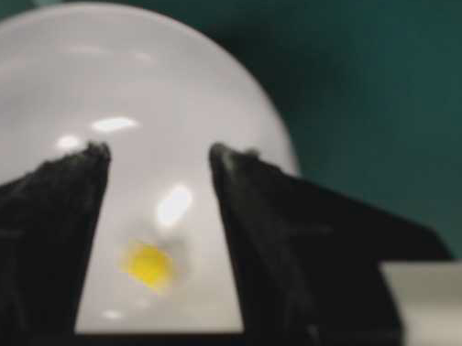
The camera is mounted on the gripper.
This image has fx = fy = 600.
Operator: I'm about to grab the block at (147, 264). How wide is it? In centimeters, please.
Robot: 2.4 cm or so.
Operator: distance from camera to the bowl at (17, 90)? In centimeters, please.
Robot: Roughly 25.1 cm.
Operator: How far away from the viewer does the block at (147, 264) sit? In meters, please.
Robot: Roughly 0.269 m from the viewpoint.
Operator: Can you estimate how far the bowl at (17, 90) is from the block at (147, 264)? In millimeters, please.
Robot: The distance is about 96 mm.
